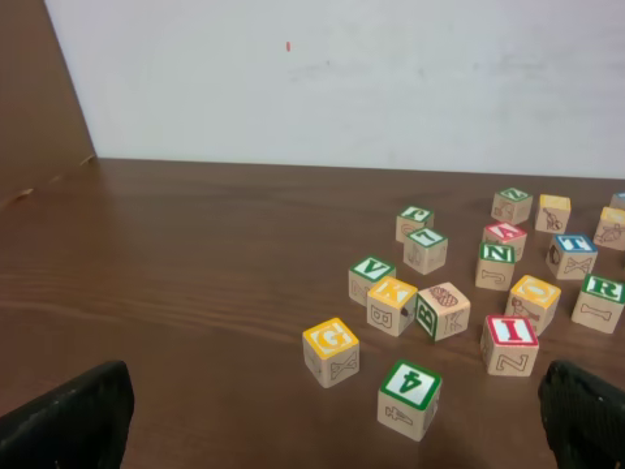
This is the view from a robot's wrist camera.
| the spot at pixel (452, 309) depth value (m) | 0.308 |
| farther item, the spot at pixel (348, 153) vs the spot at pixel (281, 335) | spot at pixel (348, 153) |
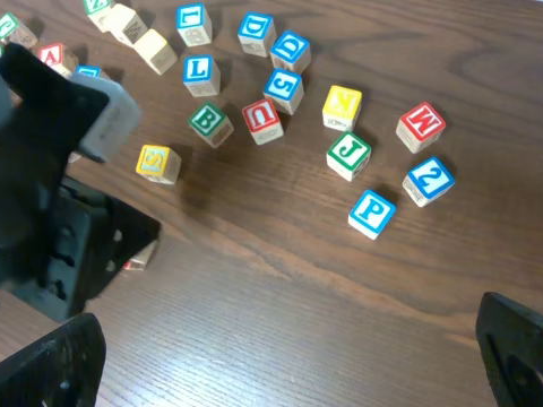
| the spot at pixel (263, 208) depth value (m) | 0.364 |
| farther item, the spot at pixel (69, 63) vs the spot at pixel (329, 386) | spot at pixel (69, 63) |
